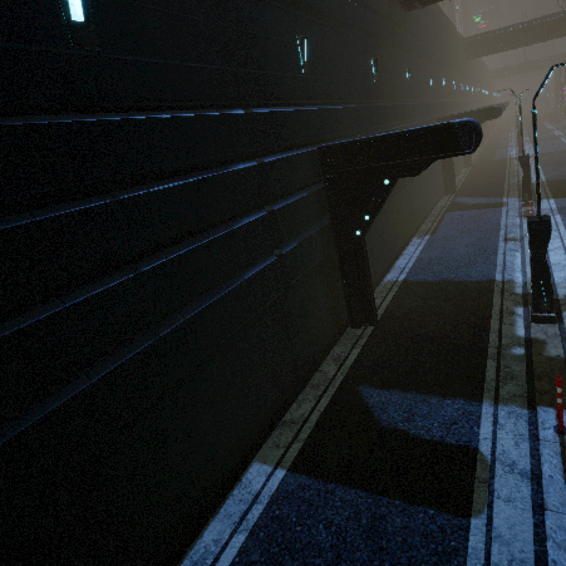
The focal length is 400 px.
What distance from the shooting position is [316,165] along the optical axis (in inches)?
373

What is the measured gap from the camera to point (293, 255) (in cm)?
851

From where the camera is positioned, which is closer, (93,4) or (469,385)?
(93,4)

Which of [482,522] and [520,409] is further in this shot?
[520,409]

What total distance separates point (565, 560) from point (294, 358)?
533 cm

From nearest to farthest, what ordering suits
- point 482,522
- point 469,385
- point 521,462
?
1. point 482,522
2. point 521,462
3. point 469,385

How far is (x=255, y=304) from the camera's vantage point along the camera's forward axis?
7363 millimetres

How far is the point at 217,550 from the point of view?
19.8 ft

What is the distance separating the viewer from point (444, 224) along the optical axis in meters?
18.9

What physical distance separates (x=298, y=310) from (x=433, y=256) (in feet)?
26.8

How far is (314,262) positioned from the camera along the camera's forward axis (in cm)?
936

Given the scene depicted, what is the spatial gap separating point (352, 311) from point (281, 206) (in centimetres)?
403

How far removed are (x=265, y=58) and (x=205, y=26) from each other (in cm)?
185

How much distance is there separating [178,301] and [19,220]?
89.9 inches

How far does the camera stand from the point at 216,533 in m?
6.27

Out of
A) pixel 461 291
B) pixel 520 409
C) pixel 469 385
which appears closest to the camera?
pixel 520 409

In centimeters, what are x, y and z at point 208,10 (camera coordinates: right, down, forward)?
(-127, -469, 645)

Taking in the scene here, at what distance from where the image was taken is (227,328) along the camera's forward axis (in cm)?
671

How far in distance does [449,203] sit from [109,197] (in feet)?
71.2

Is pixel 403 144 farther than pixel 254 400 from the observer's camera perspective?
Yes

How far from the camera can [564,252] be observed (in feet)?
42.2

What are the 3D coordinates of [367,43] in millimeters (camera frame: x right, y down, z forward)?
(3036, -8631, 13429)

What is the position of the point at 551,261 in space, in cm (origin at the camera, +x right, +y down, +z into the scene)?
(857, -71, 1252)
